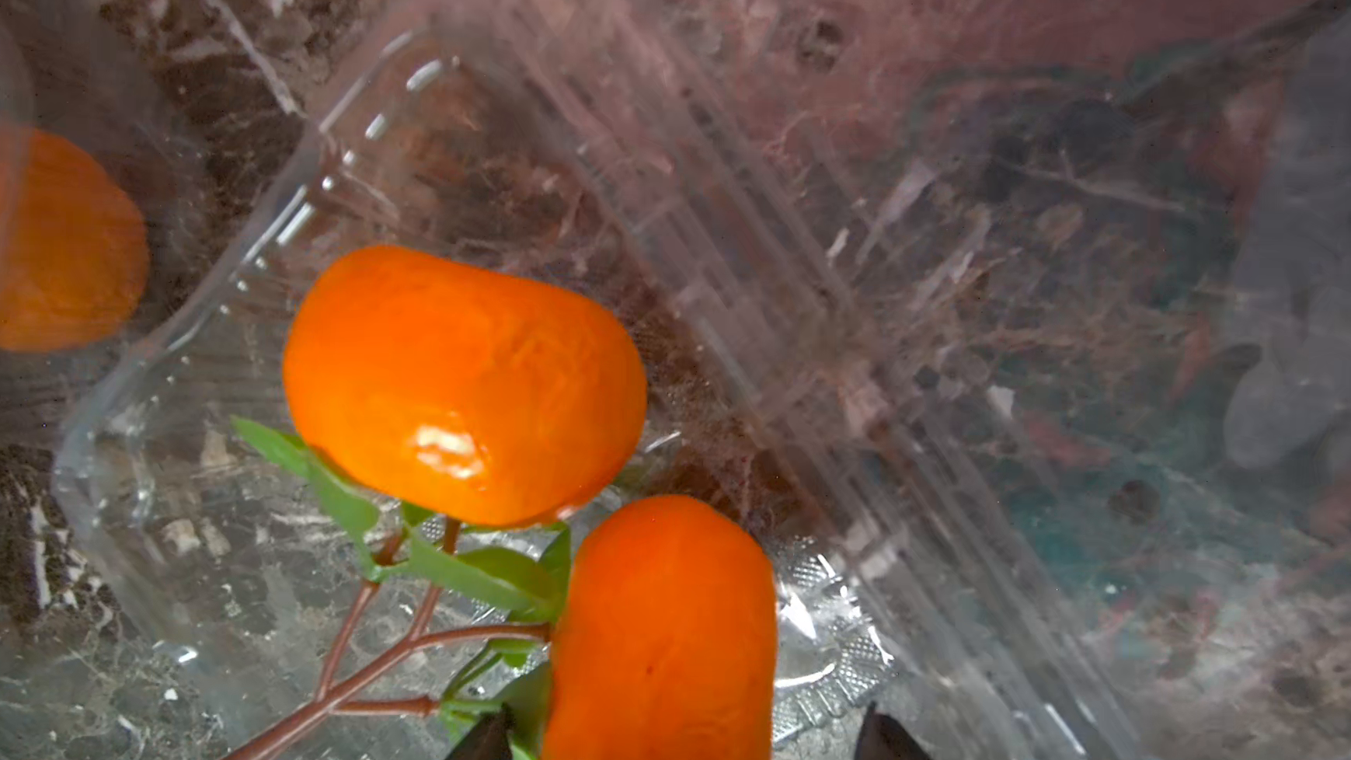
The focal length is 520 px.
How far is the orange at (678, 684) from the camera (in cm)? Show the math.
Actual size ≈ 4.2 cm
Endpoints: (553, 674), (772, 693)
Size in the image = sqrt((772 - 553)^2 + (693 - 674)^2) = 220 px
Depth = focal length * actual size / size in the image = 520 * 4.2 / 220 = 9.9 cm
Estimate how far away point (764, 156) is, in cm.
12.3
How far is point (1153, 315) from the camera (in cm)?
11.2
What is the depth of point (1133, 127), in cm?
10.8
